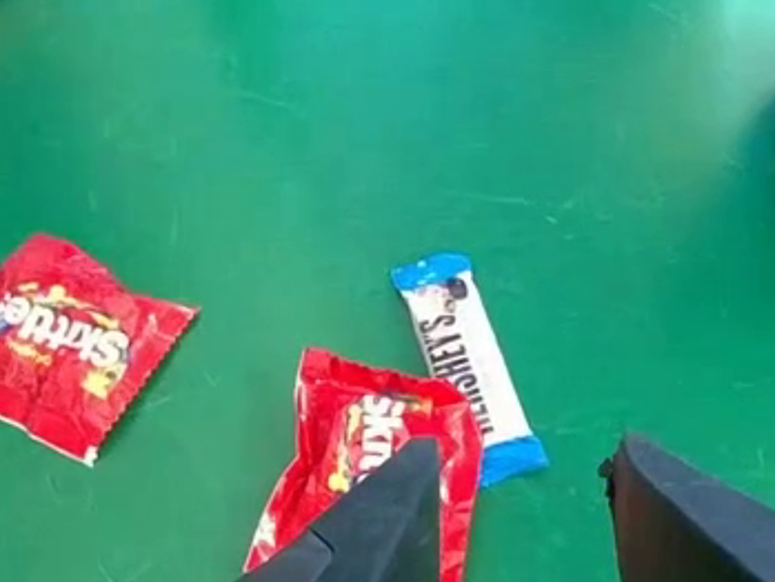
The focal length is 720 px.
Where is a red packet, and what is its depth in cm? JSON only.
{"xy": [49, 356], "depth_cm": 27.0}
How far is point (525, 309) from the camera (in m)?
0.29
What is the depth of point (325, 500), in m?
0.24
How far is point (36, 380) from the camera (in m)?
0.27
